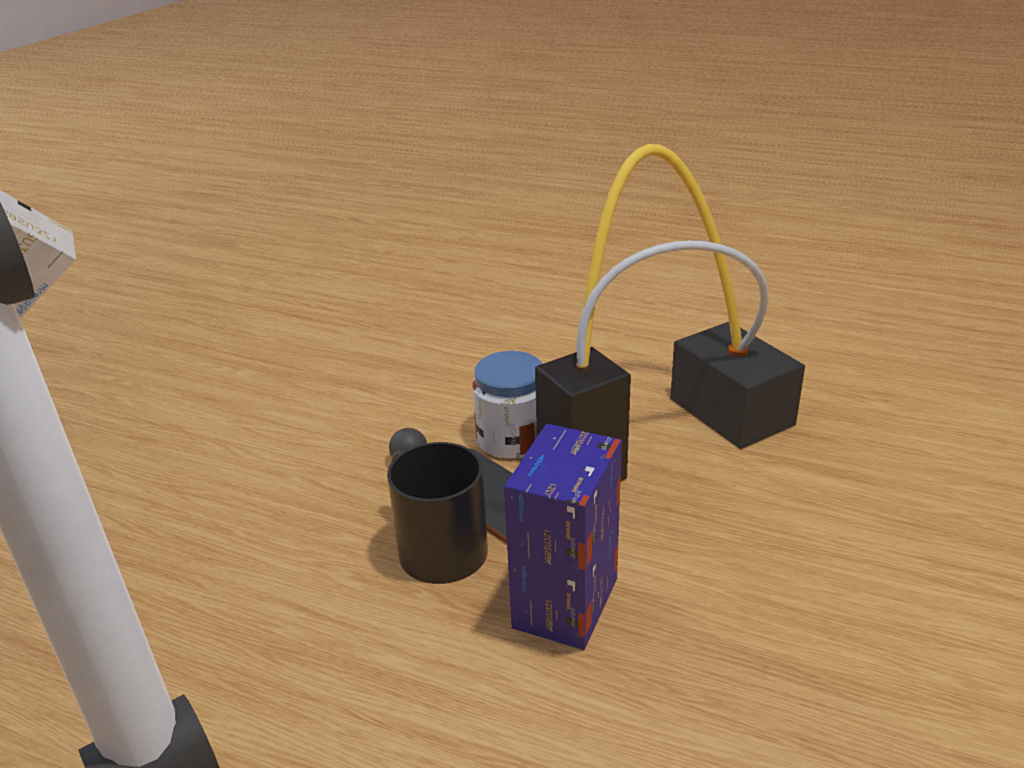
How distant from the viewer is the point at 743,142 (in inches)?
74.49

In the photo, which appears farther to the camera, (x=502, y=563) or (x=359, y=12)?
(x=359, y=12)

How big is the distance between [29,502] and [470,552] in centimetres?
46.7

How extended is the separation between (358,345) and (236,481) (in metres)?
0.304

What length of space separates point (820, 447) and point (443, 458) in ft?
1.403

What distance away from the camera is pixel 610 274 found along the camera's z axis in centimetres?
88.4

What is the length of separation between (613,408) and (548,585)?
0.731 ft

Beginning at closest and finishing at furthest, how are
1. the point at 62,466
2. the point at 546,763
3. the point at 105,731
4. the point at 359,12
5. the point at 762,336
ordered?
the point at 62,466 → the point at 105,731 → the point at 546,763 → the point at 762,336 → the point at 359,12

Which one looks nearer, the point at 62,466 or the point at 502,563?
the point at 62,466

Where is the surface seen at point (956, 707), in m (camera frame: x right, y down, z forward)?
(0.352, 0.256, 0.727)

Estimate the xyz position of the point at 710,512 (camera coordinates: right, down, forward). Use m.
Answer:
(0.202, 0.131, 0.933)

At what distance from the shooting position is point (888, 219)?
153.5 centimetres

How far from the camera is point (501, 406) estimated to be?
3.204 feet

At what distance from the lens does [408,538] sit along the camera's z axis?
2.767 feet

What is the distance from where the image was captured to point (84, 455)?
1.057 m

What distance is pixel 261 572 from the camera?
0.885 m

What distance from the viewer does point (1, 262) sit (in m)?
0.410
